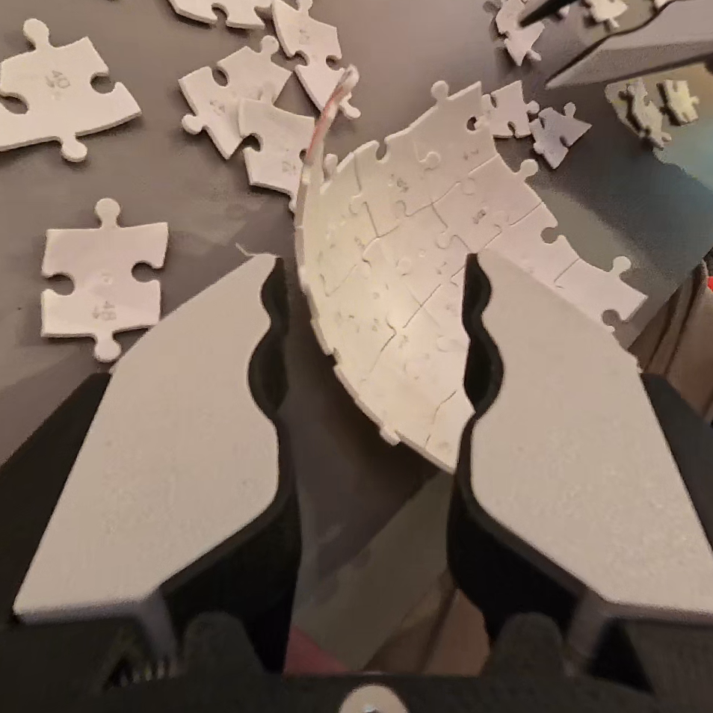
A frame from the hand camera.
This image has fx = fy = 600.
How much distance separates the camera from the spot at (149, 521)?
7.2 centimetres

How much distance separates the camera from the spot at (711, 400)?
34.8 centimetres

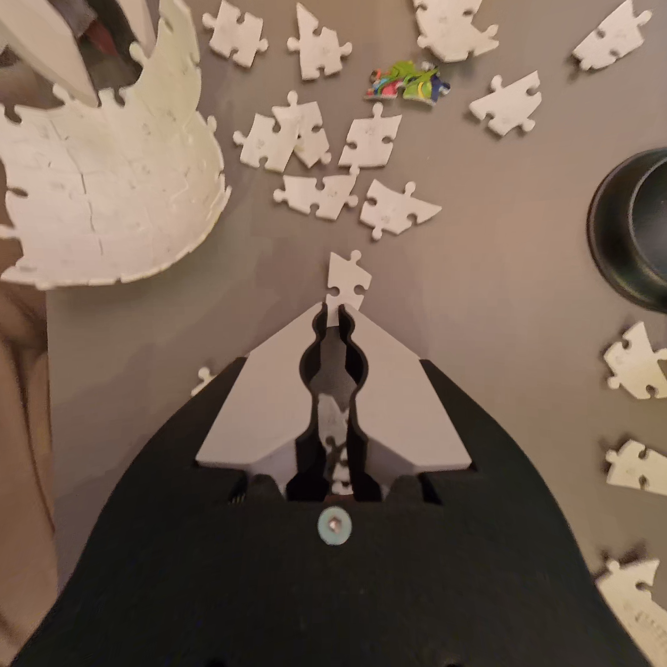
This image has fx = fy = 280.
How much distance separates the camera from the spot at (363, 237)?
15.8 centimetres

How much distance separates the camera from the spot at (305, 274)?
15.8 centimetres

